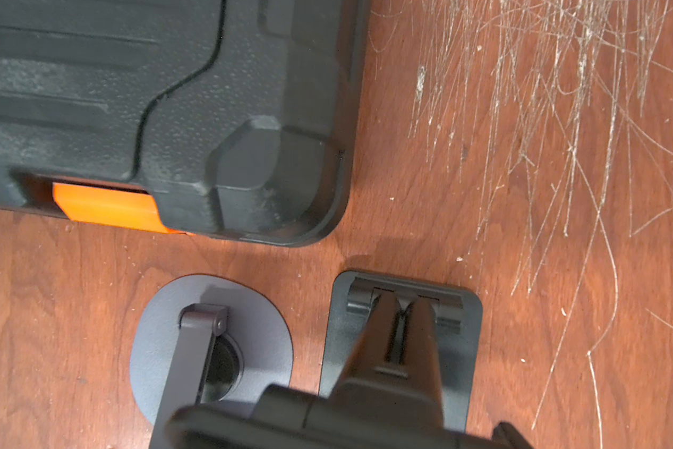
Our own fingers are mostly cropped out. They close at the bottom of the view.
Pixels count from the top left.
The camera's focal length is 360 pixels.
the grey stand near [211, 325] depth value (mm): 168
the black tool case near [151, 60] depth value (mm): 101
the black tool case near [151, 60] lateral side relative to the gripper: left
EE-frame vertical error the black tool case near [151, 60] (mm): up by 86
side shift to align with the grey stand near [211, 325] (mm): left by 73
